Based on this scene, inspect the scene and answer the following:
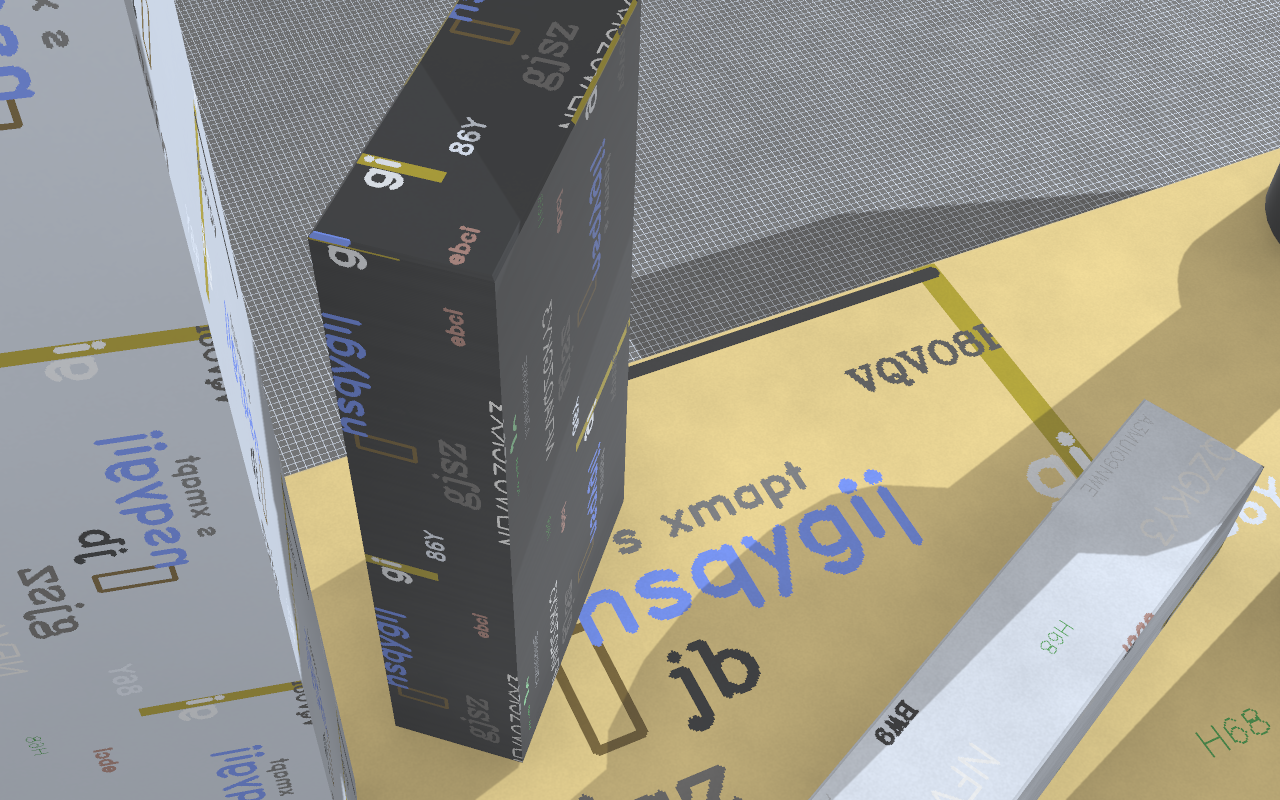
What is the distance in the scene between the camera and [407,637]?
39.5 cm

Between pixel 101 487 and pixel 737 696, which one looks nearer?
pixel 101 487

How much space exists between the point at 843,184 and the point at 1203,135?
460 millimetres

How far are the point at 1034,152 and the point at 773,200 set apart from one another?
0.333m

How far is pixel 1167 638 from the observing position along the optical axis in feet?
1.506

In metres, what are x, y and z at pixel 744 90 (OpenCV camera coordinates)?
(0.129, -0.383, 1.978)

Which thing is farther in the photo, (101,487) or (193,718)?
(193,718)

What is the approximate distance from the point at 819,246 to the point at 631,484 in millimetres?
1345

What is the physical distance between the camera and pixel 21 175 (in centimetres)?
18.7

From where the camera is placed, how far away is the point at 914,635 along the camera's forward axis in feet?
1.501

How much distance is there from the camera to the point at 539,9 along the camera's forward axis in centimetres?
33.8

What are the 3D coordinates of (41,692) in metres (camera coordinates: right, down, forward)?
(-0.100, 0.049, 0.268)

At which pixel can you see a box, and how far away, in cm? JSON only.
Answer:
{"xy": [488, 352], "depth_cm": 30.3}

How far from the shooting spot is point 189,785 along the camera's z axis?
30.1 centimetres

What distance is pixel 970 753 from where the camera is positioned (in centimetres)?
38.5

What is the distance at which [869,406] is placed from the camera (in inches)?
20.17

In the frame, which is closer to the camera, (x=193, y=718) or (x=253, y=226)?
(x=193, y=718)

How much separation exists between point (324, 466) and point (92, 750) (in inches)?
8.26
